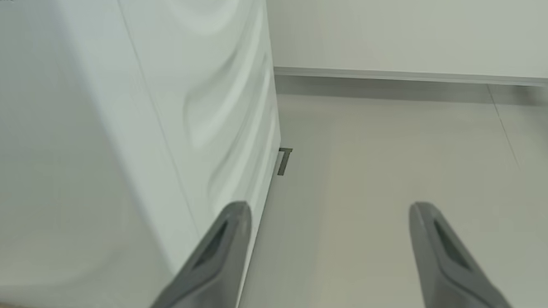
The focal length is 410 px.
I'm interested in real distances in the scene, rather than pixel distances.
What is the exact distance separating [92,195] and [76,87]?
0.268 feet

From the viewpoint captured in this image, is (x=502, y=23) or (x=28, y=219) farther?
(x=502, y=23)

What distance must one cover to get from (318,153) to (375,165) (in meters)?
0.114

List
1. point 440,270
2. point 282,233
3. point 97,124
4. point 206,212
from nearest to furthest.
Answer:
point 440,270
point 97,124
point 206,212
point 282,233

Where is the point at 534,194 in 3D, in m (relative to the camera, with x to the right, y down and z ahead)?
(0.431, 0.064, 0.632)

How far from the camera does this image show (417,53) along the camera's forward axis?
0.811 metres

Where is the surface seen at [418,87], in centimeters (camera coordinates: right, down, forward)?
(33.8, -16.0, 95.2)

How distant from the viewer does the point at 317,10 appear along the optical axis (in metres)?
0.806

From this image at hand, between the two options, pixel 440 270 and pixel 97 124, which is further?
pixel 97 124

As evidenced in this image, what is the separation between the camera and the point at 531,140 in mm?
749

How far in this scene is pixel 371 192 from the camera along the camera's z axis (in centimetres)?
67.9

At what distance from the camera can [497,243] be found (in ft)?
1.842

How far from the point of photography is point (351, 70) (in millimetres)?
864

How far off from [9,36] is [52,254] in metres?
0.185

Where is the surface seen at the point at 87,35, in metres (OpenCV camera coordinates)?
(-0.096, -0.060, 0.226)

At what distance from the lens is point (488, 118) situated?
2.698 feet

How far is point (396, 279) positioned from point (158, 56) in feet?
1.353

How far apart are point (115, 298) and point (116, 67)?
0.713 ft

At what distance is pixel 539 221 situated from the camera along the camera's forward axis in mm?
584

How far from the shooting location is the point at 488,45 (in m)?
0.776

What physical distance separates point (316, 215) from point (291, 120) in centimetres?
28.8

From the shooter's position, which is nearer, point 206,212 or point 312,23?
point 206,212

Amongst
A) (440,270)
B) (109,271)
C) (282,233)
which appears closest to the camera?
(440,270)
